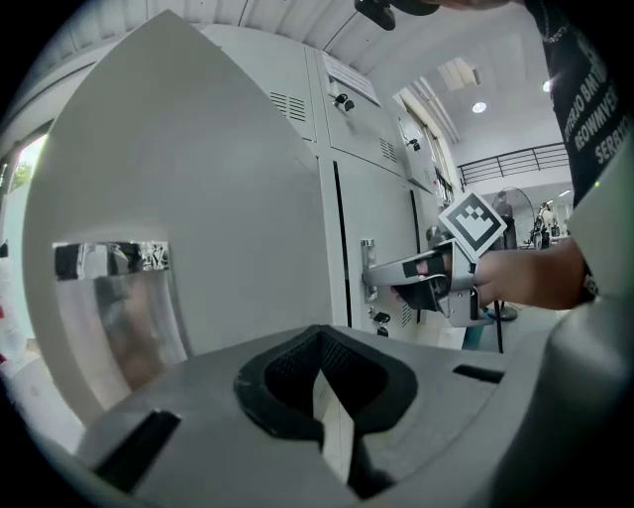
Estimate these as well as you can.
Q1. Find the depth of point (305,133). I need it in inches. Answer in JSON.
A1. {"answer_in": 8.6}

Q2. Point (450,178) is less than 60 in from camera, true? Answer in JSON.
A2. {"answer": false}

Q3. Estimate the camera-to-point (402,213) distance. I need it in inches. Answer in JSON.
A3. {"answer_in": 13.9}

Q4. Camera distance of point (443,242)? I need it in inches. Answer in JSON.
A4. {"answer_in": 5.8}

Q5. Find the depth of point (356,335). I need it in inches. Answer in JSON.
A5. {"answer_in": 3.6}

